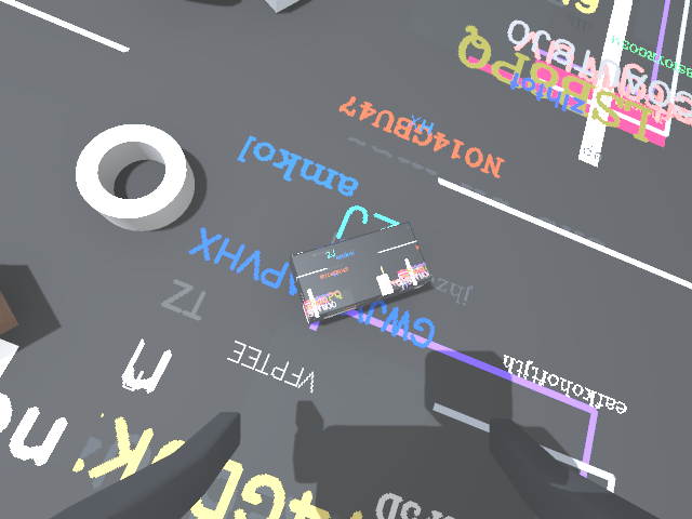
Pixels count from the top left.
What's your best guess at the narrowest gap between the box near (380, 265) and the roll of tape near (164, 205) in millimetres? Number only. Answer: 64
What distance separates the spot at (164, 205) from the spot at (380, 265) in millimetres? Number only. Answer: 110
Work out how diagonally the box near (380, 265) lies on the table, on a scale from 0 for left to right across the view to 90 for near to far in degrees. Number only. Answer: 19
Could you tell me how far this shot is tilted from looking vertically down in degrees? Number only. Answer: 17
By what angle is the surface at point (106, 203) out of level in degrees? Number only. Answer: 0
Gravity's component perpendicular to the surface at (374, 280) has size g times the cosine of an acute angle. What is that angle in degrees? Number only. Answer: 0
